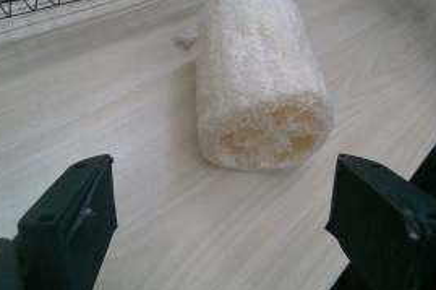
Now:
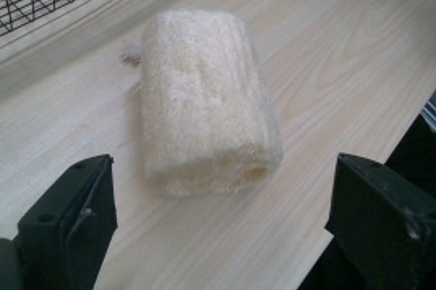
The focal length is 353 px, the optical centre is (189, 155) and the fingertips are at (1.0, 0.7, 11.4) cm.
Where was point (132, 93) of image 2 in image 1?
[181, 71]
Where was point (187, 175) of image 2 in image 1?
[241, 131]
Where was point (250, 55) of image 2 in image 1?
[304, 30]
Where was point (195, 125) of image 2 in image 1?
[257, 74]
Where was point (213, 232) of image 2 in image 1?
[254, 208]
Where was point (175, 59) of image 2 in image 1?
[237, 24]
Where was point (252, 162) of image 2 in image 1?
[306, 122]
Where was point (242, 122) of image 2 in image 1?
[303, 73]
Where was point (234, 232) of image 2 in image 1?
[274, 212]
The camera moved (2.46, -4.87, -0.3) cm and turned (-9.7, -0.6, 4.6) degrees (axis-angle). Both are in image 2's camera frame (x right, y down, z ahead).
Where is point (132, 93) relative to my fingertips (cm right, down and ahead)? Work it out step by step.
Match in image 1: (181, 71)
Lens distortion: small
Without the rotation = (181, 71) rotated by (9.7, 0.6, -4.6) degrees = (175, 5)
Parallax in y = 5 - 93 = -88 px
Pixels from centre = 5 - 155 = -150 px
Depth = (focal length × move down - pixels from centre × move ahead) / parallax = (353 × (-4.87) - (-150) × (-0.3)) / (-88) = (-1719.11 - 45) / (-88) = -1764.11 / (-88) = 20.0 cm
Right of the camera = (x - centre x) × depth / focal length = (132 - 189) × 20.0 / 353 = -3.2 cm
Down from the camera = (y - centre y) × depth / focal length = (93 - 155) × 20.0 / 353 = -3.5 cm
From the fingertips = (right, down, depth) - fingertips = (-3.2, -3.5, 20.0) - (1.0, 0.7, 11.4) = (-4.2, -4.2, 8.6) cm
Between the fingers? no
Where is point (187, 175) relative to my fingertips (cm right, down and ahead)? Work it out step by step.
Match in image 1: (241, 131)
Lens distortion: small
Without the rotation = (241, 131) rotated by (9.7, 0.6, -4.6) degrees = (242, 65)
Parallax in y = 65 - 175 = -110 px
Pixels from centre = 65 - 155 = -90 px
Depth = (focal length × move down - pixels from centre × move ahead) / parallax = (353 × (-4.87) - (-90) × (-0.3)) / (-110) = (-1719.11 - 27) / (-110) = -1746.11 / (-110) = 15.9 cm
Right of the camera = (x - centre x) × depth / focal length = (187 - 189) × 15.9 / 353 = -0.1 cm
Down from the camera = (y - centre y) × depth / focal length = (175 - 155) × 15.9 / 353 = 0.9 cm
From the fingertips = (right, down, depth) - fingertips = (-0.1, 0.9, 15.9) - (1.0, 0.7, 11.4) = (-1.1, 0.2, 4.5) cm
Between the fingers? no
